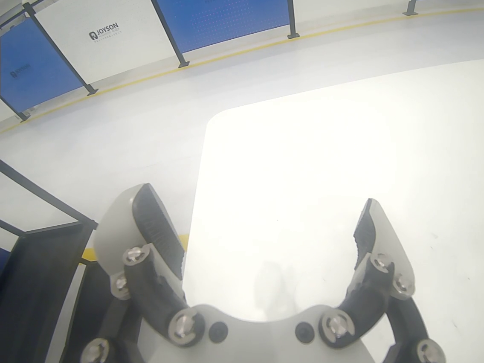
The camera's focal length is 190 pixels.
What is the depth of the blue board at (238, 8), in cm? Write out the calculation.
Actual span ≈ 128.5 cm
Edges: (160, 8), (287, 8)
Span in pixels = 287 - 160 = 127 px
Distance = focal length * actual span / span in pixels = 190 * 128.5 / 127 = 192.2 cm
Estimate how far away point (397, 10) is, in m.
2.032
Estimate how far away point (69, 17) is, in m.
2.052
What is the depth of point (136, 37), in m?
2.164
